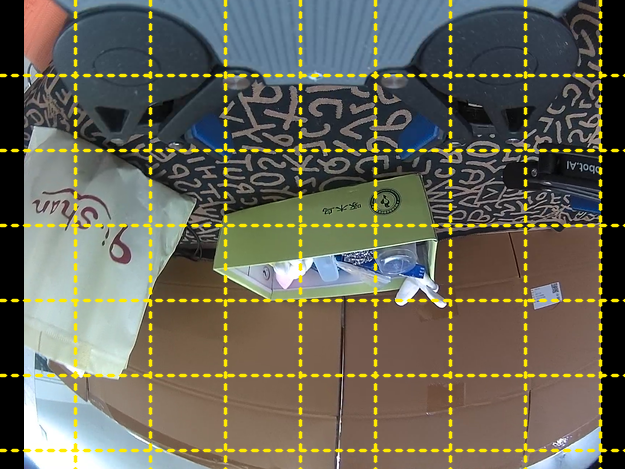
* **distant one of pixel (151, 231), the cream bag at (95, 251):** pixel (151, 231)
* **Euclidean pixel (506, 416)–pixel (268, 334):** 0.450 m
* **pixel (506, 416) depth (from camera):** 0.269 m
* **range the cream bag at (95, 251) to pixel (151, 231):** 0.079 m
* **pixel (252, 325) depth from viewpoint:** 0.453 m
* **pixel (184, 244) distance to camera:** 0.483 m
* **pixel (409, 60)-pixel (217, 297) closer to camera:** pixel (409, 60)
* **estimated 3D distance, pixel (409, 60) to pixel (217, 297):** 0.528 m
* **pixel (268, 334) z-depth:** 0.440 m
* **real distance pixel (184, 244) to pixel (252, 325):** 0.205 m
